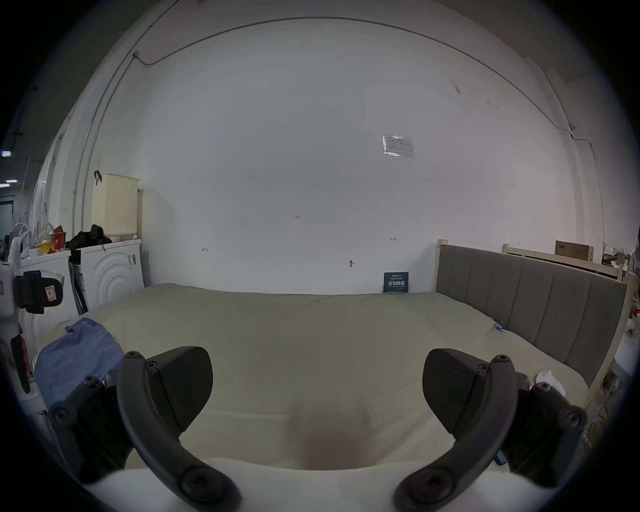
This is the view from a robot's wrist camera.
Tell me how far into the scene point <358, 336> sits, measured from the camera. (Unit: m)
0.632 metres.

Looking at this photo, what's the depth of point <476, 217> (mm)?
1133 millimetres.

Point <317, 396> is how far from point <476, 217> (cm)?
158.5 centimetres.

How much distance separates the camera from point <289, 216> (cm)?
112.4 centimetres.

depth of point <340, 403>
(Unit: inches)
13.4 inches.

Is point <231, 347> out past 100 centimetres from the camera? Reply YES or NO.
NO.

